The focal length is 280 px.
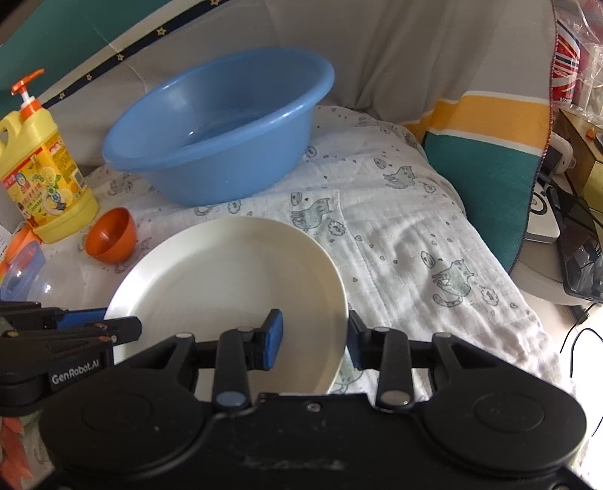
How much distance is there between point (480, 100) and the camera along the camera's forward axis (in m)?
0.24

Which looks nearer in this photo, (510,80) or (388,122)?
(510,80)

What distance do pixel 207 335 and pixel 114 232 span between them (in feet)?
0.66

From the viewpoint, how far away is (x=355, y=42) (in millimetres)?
313

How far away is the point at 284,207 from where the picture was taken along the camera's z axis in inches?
10.25

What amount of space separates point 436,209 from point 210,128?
13.48 inches

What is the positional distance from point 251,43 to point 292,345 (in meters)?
0.40

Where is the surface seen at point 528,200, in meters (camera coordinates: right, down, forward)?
(0.219, -0.049, 0.220)

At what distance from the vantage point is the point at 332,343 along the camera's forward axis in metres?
0.14

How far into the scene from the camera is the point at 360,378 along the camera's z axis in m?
0.14

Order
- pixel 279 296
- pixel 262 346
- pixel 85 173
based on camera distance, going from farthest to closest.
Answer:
pixel 85 173 → pixel 279 296 → pixel 262 346

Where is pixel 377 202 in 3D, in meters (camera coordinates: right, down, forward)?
(0.059, -0.043, 0.251)

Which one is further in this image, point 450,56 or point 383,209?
point 450,56

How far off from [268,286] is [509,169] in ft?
0.87

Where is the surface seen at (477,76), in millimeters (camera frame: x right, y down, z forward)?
(192, -201, 238)

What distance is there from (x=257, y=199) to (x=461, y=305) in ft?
0.67

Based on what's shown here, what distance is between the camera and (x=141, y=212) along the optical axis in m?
0.30

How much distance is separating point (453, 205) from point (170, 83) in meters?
0.41

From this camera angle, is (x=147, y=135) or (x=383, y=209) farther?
(x=147, y=135)

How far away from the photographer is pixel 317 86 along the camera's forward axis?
222 mm

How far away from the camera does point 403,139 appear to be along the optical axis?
33.9cm

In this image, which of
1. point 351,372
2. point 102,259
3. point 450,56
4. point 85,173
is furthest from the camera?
point 85,173

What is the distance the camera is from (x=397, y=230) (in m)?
0.23
